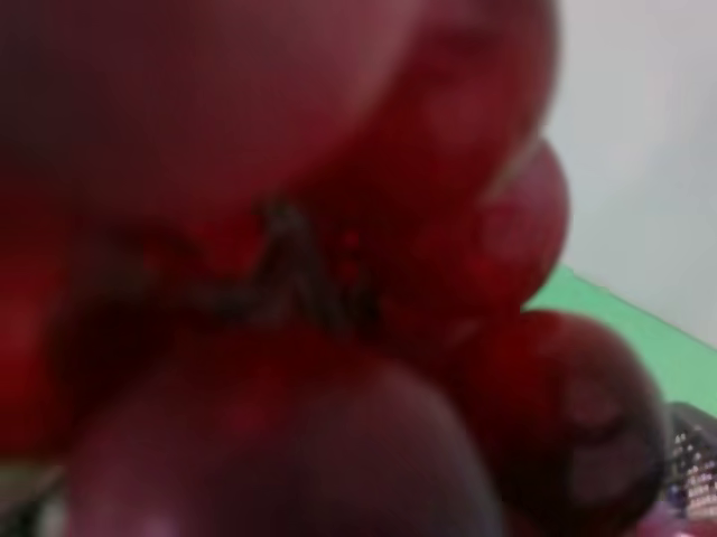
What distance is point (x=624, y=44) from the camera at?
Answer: Looks like 0.348 meters.
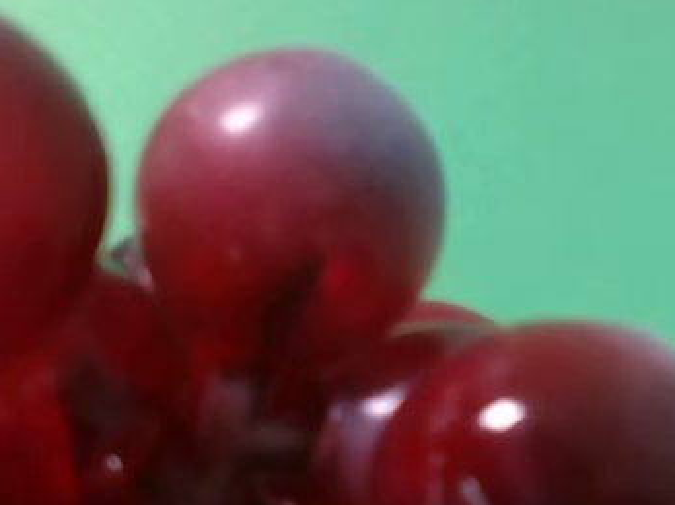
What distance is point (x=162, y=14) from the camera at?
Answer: Looks like 0.525 meters.
